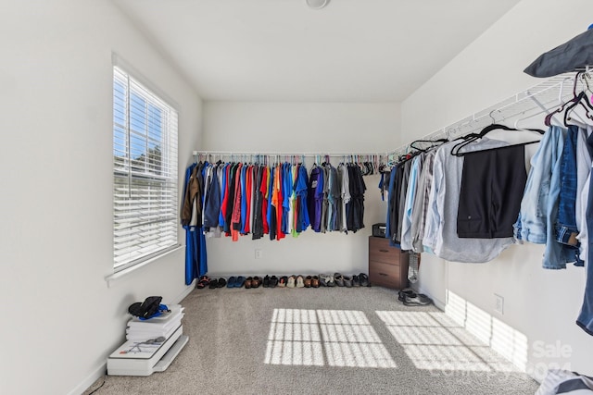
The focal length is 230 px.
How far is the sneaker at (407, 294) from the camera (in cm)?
265.6
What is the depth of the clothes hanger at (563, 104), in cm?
96.7
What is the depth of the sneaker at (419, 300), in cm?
256.6
